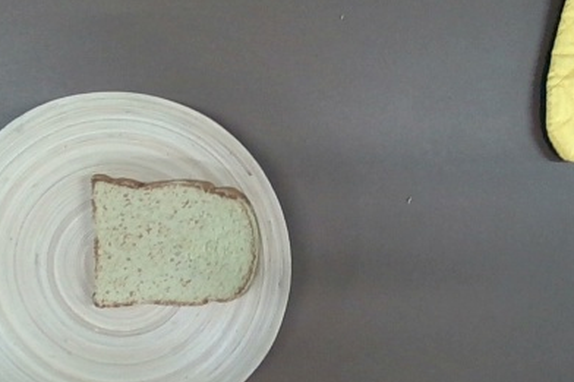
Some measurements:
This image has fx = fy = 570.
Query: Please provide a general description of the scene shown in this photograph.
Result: A slice of bread with a brown crust and a speckled surface rests on a round, pale plate with a pattern of concentric rings. The plate sits on a plain grey-brown surface that is mostly empty apart from a few tiny specks. Part of a yellow, quilted-looking item with a dark edge is visible at the upper right.
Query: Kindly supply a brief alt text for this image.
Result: Slice of bread on a round plate
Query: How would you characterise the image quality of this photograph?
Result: The image is somewhat soft and low in resolution, with muted colours, although the main contents remain clearly recognisable.
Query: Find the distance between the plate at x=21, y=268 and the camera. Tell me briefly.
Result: 50.2 centimeters or so.
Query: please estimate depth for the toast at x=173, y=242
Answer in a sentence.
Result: The camera is 49.4 centimeters from the toast at x=173, y=242.
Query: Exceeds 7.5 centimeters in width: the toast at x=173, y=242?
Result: Yes.
